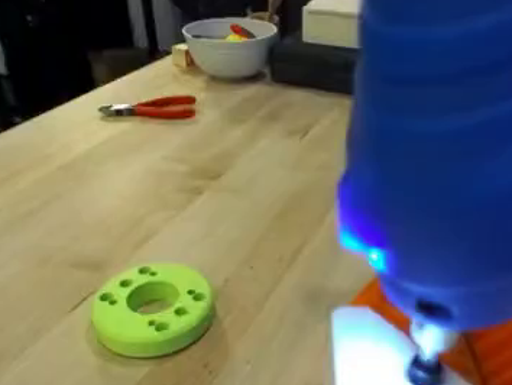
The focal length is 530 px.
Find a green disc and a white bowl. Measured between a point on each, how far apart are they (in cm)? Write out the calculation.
Green disc: at (151, 309), depth ≈ 40.9 cm
White bowl: at (227, 45), depth ≈ 79.9 cm
Difference across the image ≈ 35.1 cm
Depth difference = 79.9 − 40.9 = 39.0 cm
Straight-line distance = √(difference across the image² + depth difference²) = √(35.1² + 39.0²) = 52.5 cm
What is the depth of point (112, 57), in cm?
245.7
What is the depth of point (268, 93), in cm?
81.6
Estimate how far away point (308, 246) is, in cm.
48.6
